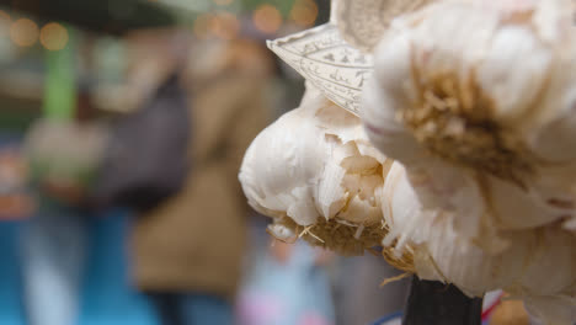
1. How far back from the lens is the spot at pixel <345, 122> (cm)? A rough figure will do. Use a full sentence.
From where the picture was taken, the spot at pixel <345, 122> is about 31 centimetres away.
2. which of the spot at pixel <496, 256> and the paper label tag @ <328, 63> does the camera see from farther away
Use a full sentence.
From the camera's viewpoint, the farther of the spot at pixel <496, 256> and the paper label tag @ <328, 63> is the paper label tag @ <328, 63>.
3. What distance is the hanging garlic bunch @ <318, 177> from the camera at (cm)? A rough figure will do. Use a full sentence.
The hanging garlic bunch @ <318, 177> lies at roughly 30 centimetres from the camera.
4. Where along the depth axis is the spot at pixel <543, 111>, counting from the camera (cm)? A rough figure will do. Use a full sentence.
The spot at pixel <543, 111> appears at a camera distance of 23 centimetres.
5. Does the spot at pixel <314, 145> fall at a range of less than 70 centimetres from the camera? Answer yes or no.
yes
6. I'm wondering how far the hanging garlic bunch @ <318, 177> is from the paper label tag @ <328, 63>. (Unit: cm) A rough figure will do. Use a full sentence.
Between the paper label tag @ <328, 63> and the hanging garlic bunch @ <318, 177>, the distance is 4 centimetres.
